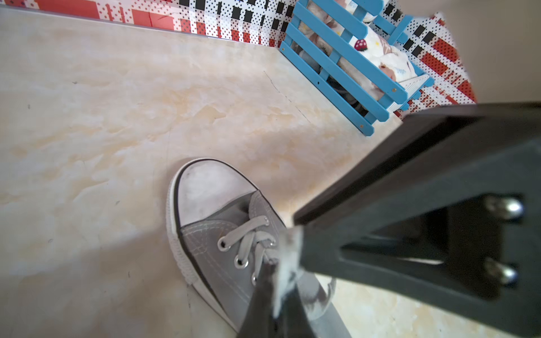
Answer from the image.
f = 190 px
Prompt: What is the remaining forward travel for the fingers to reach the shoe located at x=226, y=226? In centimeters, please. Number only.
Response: 4.5

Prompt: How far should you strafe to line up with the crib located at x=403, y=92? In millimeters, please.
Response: right 224

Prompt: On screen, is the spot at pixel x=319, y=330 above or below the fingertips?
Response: below

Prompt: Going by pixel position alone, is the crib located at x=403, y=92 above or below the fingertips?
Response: above

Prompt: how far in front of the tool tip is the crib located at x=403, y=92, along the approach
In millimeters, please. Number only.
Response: 286

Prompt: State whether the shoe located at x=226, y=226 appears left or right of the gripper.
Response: left

